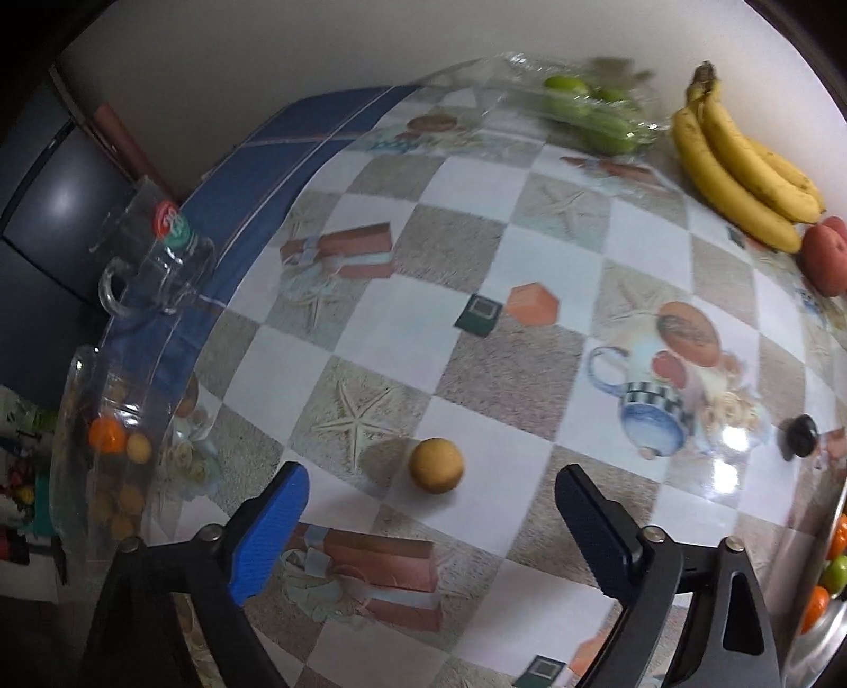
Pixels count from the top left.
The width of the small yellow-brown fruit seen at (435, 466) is 25 mm.
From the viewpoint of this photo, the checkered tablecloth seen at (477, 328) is 178 mm away.
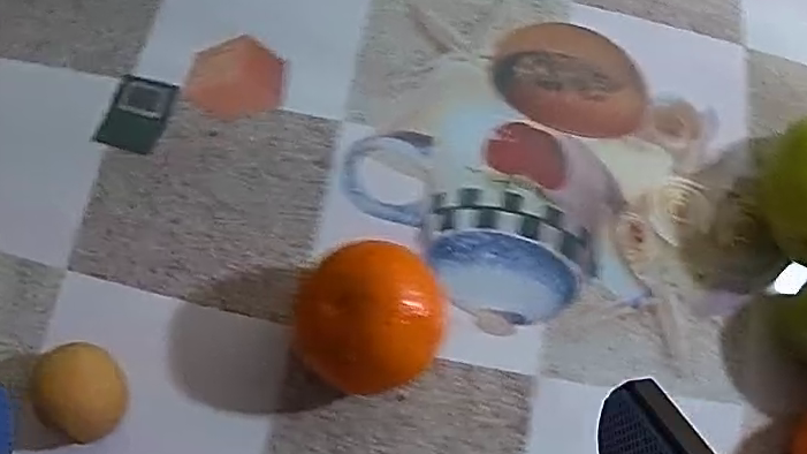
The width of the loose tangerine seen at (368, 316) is 36 mm.
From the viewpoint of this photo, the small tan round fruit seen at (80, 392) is 160 mm away.
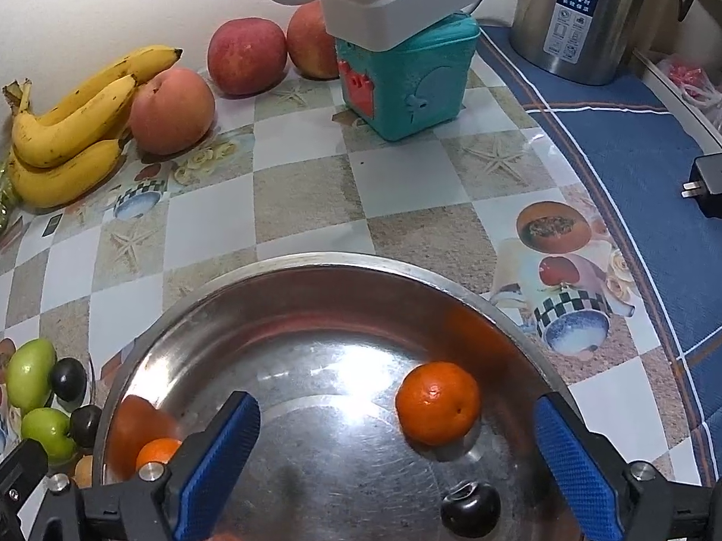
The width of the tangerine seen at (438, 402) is 36 mm.
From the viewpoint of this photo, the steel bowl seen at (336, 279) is 169 mm away.
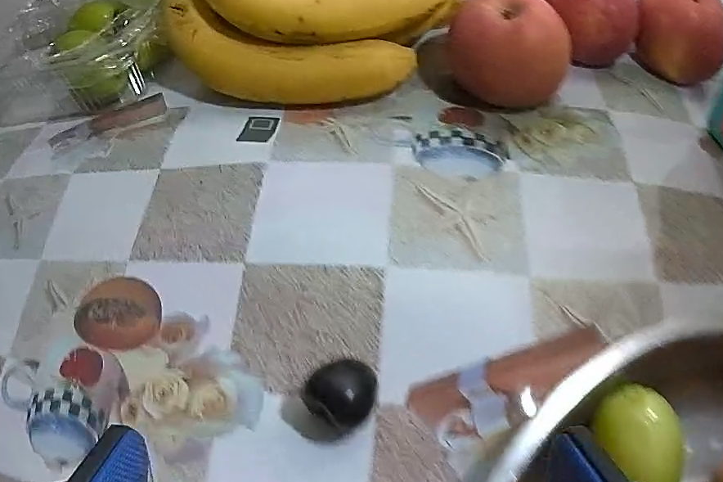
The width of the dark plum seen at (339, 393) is 27 mm.
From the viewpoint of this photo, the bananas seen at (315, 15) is 248 mm away.
